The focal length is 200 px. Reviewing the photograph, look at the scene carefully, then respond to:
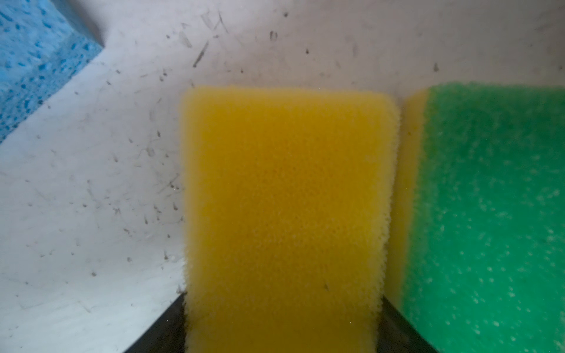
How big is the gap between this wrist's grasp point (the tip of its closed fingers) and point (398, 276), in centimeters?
5.1

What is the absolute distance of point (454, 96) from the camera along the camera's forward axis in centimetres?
6.9

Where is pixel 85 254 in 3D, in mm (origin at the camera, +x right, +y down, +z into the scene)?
(-95, 36, 96)

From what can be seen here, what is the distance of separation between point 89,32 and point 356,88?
11.2 cm

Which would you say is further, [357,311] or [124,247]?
[124,247]

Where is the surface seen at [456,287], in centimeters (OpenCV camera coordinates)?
(6.6, 4.0, 7.5)

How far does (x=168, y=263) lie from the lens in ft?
0.312

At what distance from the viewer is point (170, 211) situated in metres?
0.092

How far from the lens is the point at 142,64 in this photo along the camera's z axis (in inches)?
3.35

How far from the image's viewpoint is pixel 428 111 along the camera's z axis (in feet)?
0.242

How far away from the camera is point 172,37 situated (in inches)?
3.31

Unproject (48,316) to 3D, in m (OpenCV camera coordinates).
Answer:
(-0.117, 0.067, 0.100)

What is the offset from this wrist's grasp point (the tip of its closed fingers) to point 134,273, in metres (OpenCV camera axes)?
(-0.072, -0.006, 0.001)

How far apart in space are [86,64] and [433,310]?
0.169 metres

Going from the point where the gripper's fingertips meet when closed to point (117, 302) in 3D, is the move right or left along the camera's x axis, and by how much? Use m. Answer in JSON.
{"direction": "left", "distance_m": 0.082}

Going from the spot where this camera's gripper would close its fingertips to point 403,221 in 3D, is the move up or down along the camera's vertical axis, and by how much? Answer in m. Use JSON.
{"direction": "up", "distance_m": 0.033}

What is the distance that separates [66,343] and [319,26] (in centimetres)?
18.8

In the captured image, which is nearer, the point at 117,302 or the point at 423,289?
the point at 423,289

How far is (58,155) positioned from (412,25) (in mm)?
165

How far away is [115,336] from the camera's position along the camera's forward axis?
100mm

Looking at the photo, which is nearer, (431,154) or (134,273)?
(431,154)

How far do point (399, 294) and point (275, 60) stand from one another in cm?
10.4

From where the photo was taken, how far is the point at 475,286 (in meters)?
0.074

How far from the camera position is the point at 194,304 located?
6.8 cm

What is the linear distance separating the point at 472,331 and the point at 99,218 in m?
0.166
